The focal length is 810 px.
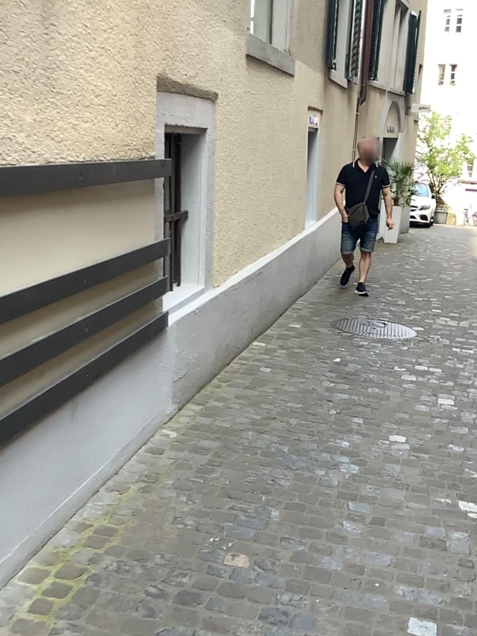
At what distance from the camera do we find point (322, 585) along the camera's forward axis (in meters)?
2.69

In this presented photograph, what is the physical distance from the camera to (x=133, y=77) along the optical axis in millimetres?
3301

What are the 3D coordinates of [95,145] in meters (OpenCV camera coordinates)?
(-0.52, -0.63, 3.01)

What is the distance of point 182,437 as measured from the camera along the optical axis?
390 centimetres

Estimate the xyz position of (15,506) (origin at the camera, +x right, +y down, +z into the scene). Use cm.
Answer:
(-69, 58, 252)

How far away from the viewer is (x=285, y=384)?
4918 mm

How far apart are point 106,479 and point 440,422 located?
6.55 feet

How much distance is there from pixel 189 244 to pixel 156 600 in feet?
7.89

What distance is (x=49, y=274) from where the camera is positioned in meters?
2.72

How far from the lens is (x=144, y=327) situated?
3.70 metres

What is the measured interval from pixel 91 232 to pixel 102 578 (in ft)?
4.09

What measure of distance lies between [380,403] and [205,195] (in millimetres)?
1583

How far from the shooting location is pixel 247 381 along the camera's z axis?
491 centimetres

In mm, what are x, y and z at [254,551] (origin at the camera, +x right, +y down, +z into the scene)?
(58, 837, 2879)

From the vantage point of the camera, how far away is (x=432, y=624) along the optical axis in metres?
2.51

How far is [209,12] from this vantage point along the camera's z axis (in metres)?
4.33
